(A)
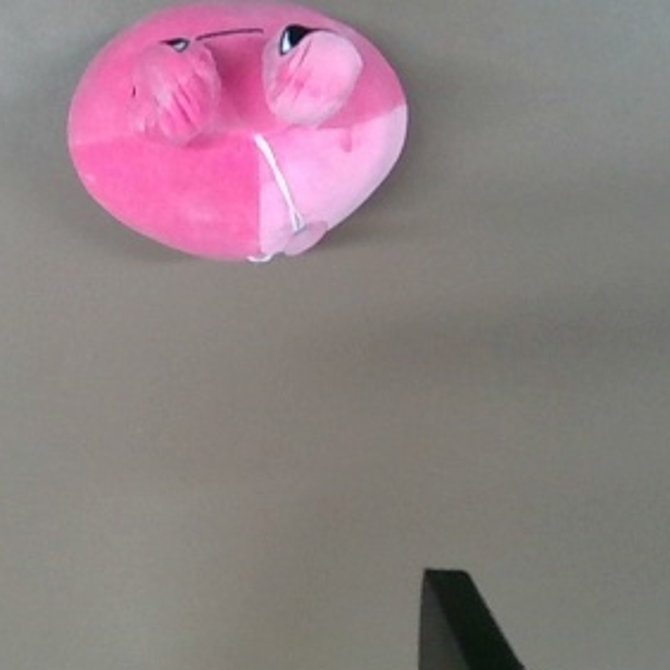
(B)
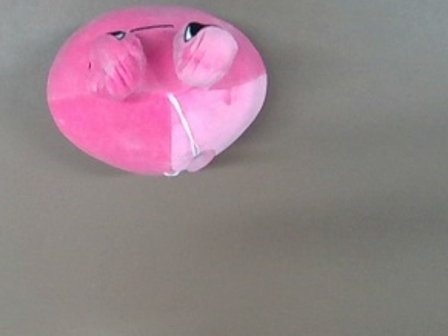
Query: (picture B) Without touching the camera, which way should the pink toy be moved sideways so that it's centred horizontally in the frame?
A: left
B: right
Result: B
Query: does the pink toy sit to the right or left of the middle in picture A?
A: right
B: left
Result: B
